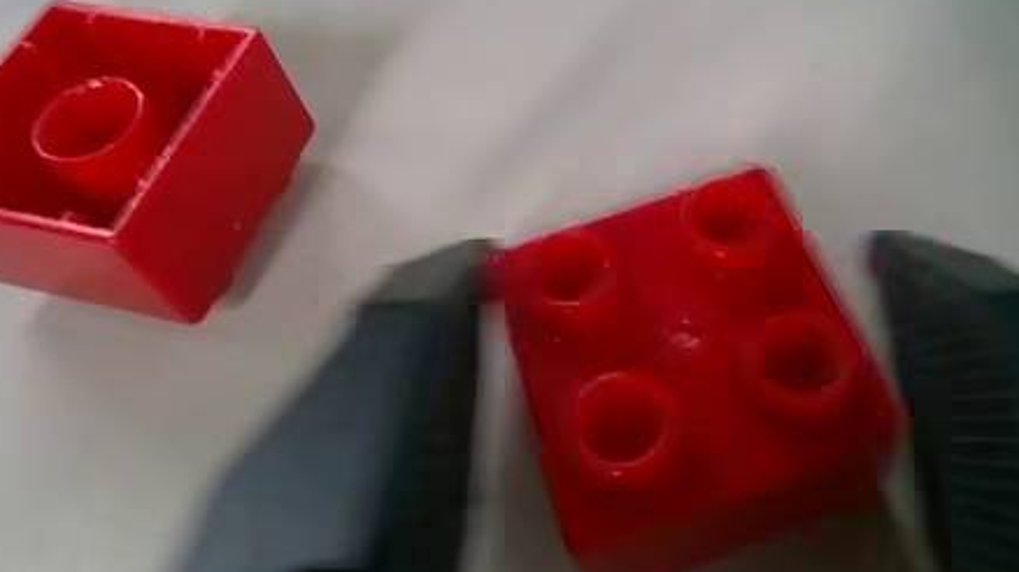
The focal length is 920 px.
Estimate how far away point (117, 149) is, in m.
0.10
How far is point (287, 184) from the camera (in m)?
0.12
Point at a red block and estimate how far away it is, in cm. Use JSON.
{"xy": [108, 170], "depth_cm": 10.2}
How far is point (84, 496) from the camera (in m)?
0.10
